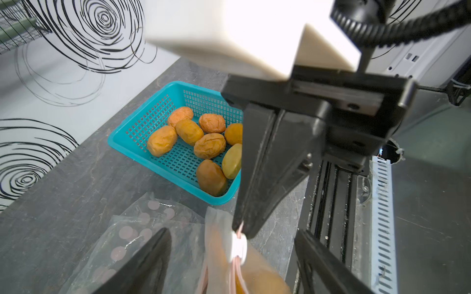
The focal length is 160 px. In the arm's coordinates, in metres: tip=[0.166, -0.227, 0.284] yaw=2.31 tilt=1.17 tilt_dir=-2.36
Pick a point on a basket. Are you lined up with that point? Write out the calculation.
Basket: pixel (175, 165)
Spot straight below the gripper: (234, 243)
Gap right in the image: about -0.188 m
Gap up in the image: about 0.239 m
Image right, in the arm's axes = (cos(yaw), sin(yaw)) = (cos(2.31), sin(2.31)) = (-0.674, 0.739)
Image up, in the arm's axes = (-sin(yaw), cos(yaw)) = (-0.739, -0.674)
Move = gap right * image right + gap up * image up = -0.188 * (-0.674, 0.739) + 0.239 * (-0.739, -0.674) = (-0.050, -0.300) m
Target = tip + move = (0.166, -0.227) + (-0.050, -0.300) = (0.116, -0.527) m
Distance to move = sqrt((-0.050)^2 + (-0.300)^2) = 0.304 m
Lined up (within 0.02 m)? 0.304 >= 0.02, so no
